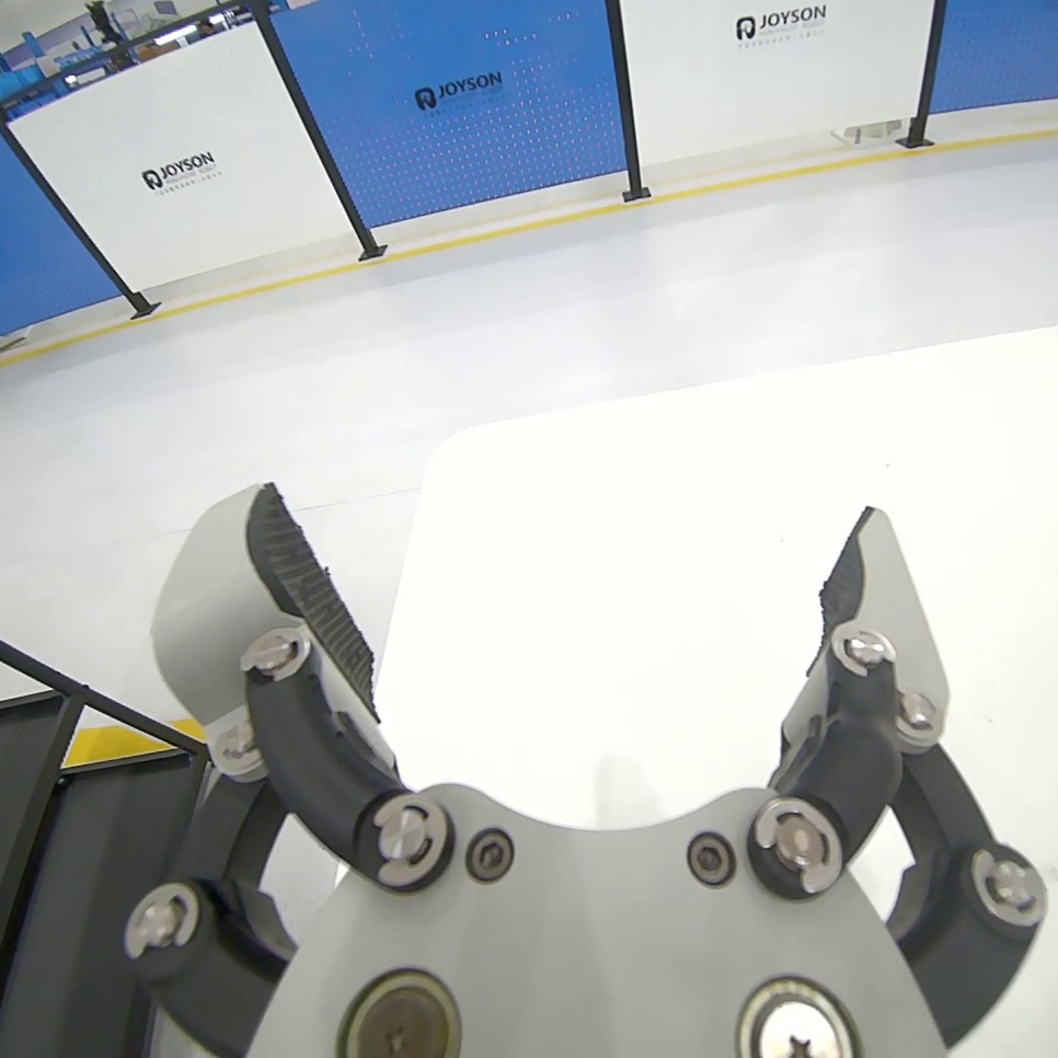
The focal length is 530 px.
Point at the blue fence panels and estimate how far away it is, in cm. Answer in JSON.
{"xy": [459, 99], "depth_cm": 226.2}
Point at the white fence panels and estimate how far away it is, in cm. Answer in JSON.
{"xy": [779, 22], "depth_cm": 212.7}
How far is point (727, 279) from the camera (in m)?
2.008
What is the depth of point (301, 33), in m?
2.017
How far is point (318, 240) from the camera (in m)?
2.580
